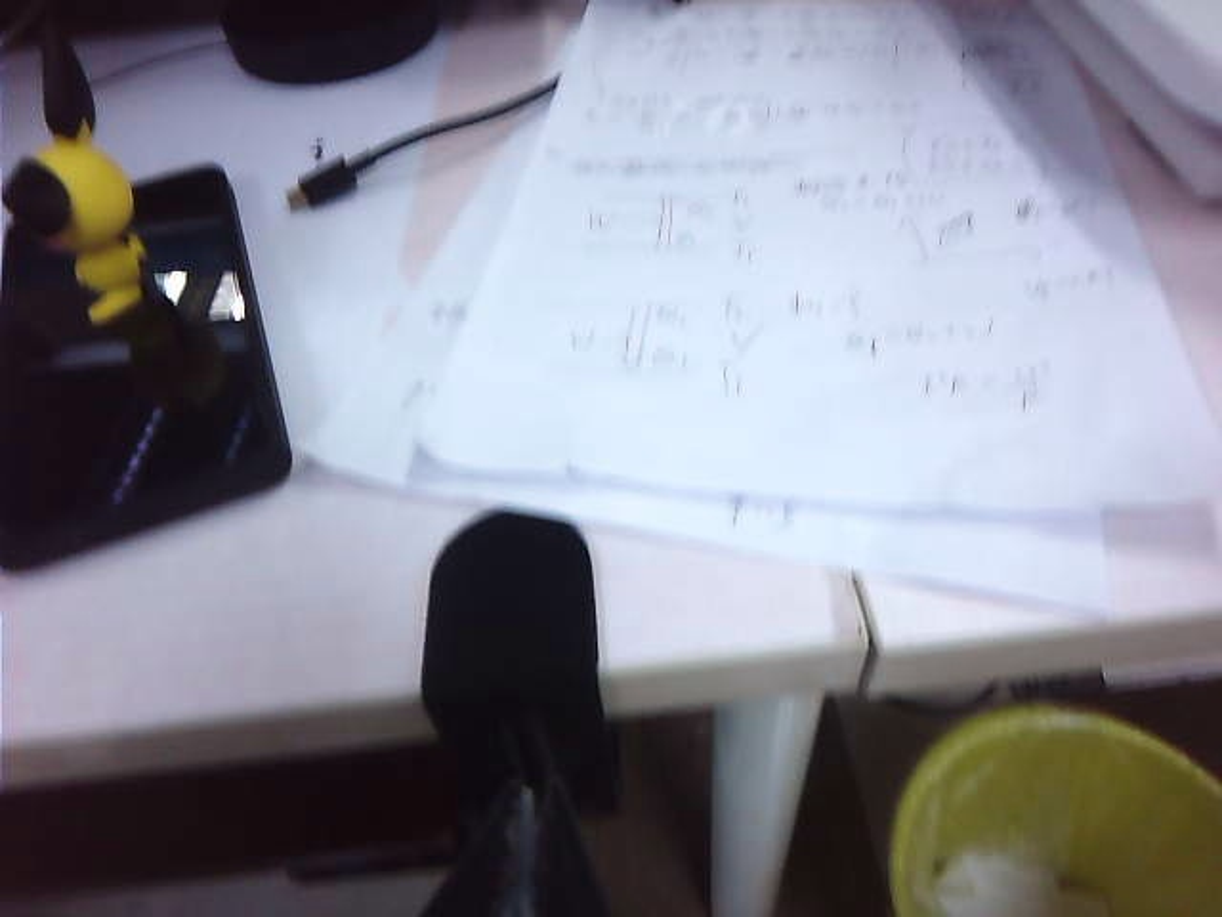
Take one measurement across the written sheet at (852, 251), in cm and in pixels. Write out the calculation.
Actual size ~ 21.1 cm
Opposite edges: (503, 236), (1148, 264)
Apparent size = sqrt((1148 - 503)**2 + (264 - 236)**2) = 646 px
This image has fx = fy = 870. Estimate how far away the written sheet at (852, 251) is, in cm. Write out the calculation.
Depth = focal length * actual size / apparent size = 870 * 21.1 / 646 = 28.4 cm
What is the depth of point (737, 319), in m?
0.271
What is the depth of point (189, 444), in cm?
24.1
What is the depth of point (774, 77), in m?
0.369
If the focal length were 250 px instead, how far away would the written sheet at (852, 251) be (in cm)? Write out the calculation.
Depth = focal length * actual size / apparent size = 250 * 21.1 / 646 = 8.2 cm
